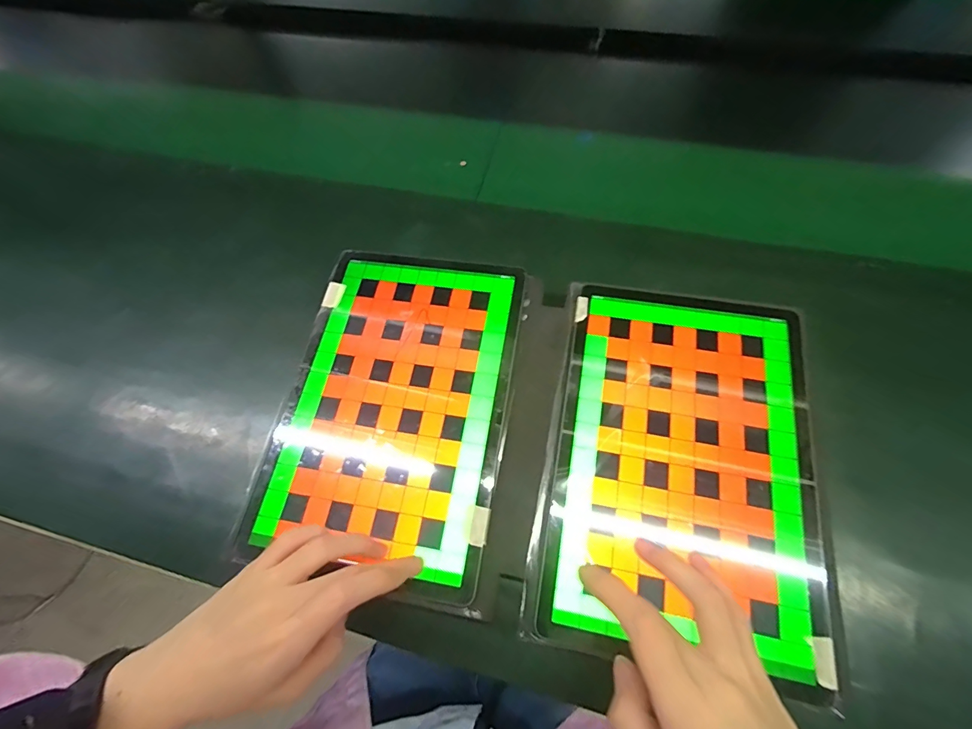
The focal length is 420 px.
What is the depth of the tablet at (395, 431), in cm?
32.2
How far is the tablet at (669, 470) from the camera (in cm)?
29.2
